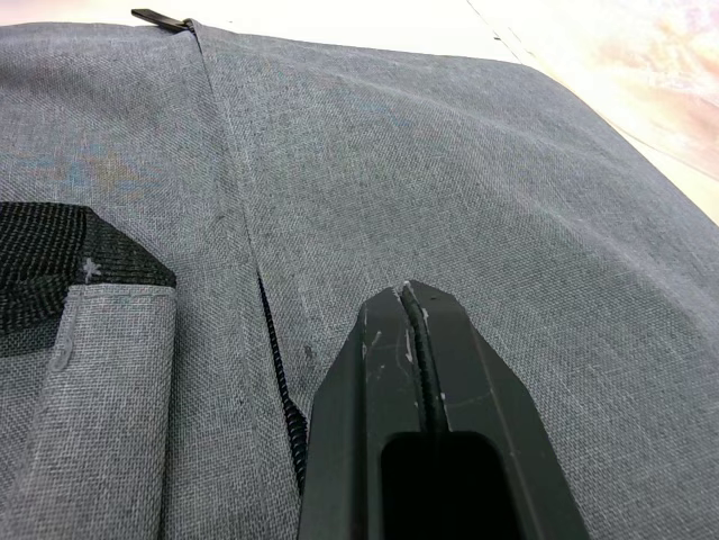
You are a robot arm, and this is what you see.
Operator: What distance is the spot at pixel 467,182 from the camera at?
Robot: 128 mm
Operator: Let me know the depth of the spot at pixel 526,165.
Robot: 141 mm
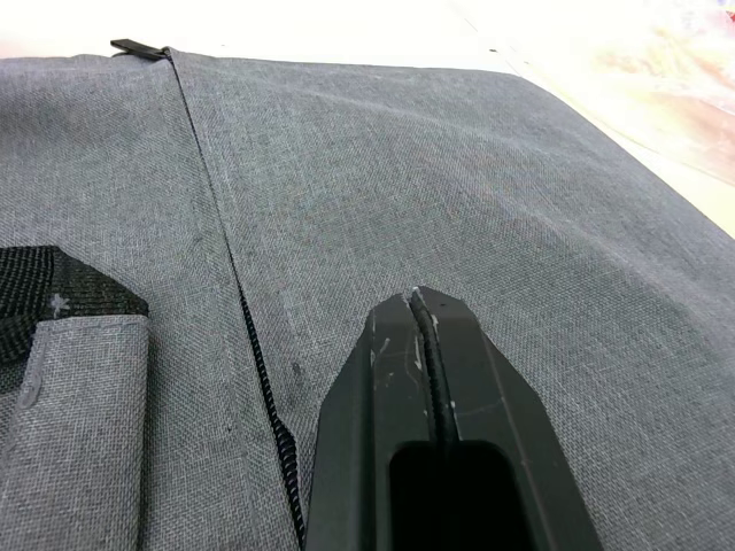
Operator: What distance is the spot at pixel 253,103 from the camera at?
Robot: 146 mm
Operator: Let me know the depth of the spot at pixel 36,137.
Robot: 130 mm
